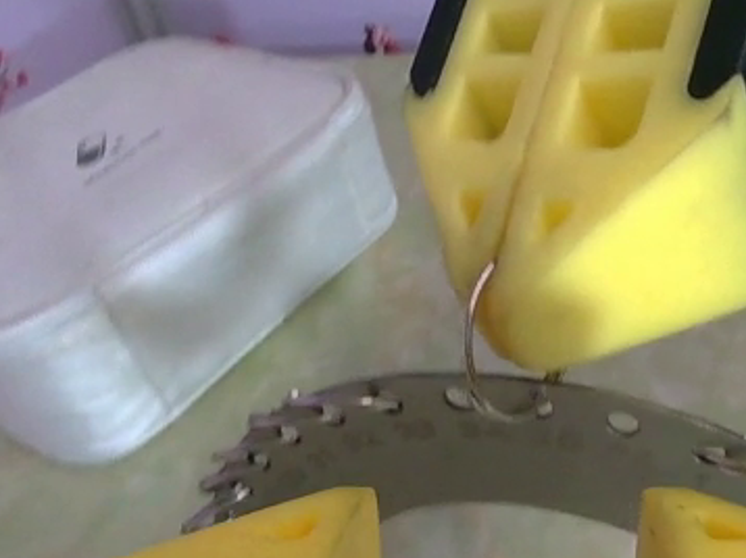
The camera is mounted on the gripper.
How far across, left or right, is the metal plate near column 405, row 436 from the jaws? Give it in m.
left: 0.014 metres
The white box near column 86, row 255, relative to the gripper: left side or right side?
left
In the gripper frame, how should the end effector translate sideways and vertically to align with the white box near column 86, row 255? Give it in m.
left: 0.199 metres; down: 0.128 metres
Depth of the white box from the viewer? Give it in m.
0.383 metres
